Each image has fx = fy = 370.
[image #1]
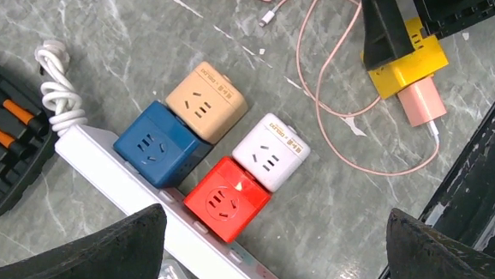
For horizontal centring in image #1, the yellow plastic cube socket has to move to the left.
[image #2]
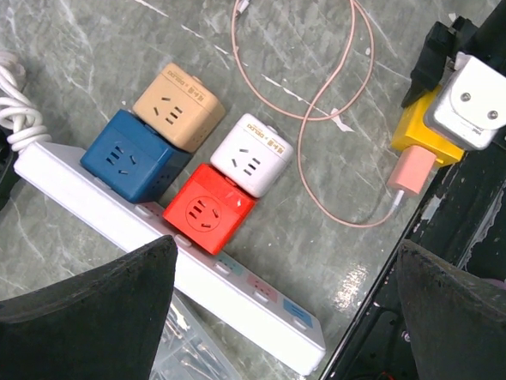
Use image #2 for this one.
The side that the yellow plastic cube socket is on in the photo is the right.
